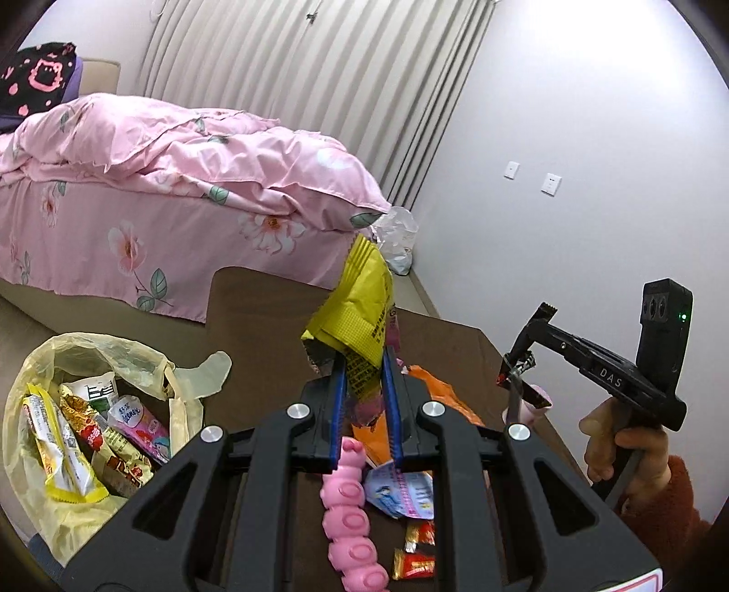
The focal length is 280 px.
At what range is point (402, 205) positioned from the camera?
7.338 ft

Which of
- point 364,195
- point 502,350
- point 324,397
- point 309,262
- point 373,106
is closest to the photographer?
point 324,397

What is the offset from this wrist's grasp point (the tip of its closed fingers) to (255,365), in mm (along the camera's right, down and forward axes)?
(-103, 39, 122)

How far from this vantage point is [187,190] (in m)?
0.380

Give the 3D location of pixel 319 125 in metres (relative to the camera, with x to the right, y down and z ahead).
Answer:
(-0.314, -1.256, 1.841)

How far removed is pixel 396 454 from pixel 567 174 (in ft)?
3.875

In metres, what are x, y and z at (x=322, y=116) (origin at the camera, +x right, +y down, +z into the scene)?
(-0.289, -1.316, 1.807)

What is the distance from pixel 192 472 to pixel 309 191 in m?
0.423

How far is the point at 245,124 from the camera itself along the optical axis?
0.830m

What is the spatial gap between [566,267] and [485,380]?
2.169 feet

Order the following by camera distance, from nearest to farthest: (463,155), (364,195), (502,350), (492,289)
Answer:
1. (364,195)
2. (502,350)
3. (492,289)
4. (463,155)

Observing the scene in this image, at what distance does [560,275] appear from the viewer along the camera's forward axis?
2.648 feet

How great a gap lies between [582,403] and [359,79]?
2.325 meters

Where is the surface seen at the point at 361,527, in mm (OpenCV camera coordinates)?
(0, 161, 139)

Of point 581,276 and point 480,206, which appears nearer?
point 581,276

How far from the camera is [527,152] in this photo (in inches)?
40.15

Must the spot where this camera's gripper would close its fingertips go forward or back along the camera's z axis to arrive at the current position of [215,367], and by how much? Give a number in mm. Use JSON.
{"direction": "forward", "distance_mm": 93}

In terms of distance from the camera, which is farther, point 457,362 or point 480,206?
point 480,206

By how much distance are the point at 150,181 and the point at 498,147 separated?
1543mm

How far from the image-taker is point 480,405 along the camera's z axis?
35.9 cm

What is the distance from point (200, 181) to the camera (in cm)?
38.0

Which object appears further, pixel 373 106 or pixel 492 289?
pixel 373 106

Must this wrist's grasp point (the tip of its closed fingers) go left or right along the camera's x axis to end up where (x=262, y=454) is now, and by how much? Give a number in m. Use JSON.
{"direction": "left", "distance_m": 0.025}

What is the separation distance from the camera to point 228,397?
207 mm

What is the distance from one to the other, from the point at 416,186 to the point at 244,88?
1.614 m

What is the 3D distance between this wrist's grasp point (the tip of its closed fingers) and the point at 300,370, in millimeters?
168

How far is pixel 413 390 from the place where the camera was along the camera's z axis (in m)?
0.089
